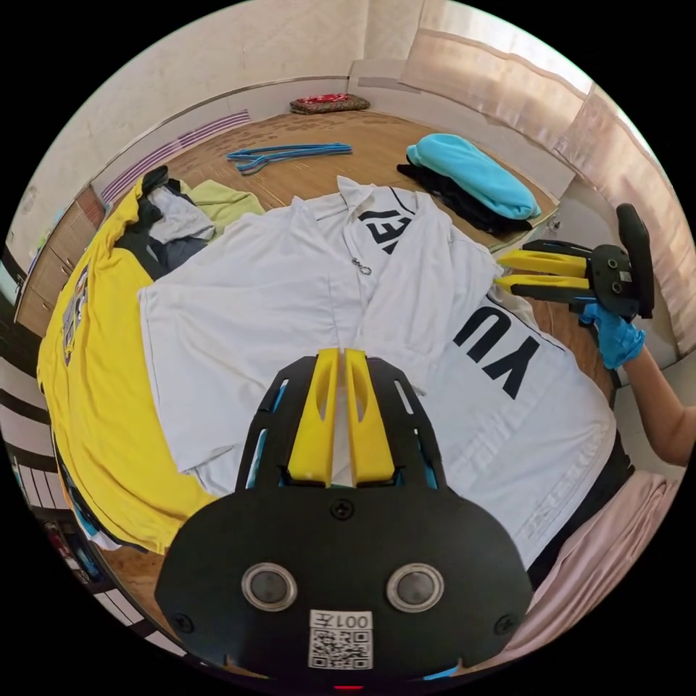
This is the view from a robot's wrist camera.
<question>At what distance from the camera does the point at column 289, row 273 appear (cm)? Digits only.</question>
<answer>23.0</answer>
<question>What's the distance to the point at column 353, row 222 from the camera position (cm)? Digits only.</question>
<answer>28.3</answer>
<question>need distance the point at column 359, row 212 to the point at column 307, row 378
Measure in cm. Digits only.</question>
<answer>31.4</answer>
<question>Depth-wise, which is further back, the point at column 307, row 378 or the point at column 248, row 226?</question>
<answer>point at column 248, row 226</answer>
<question>depth of the point at column 359, row 212 relative to the point at column 222, row 270, how much more
Measure in cm. Digits only.</question>
<answer>7.7</answer>
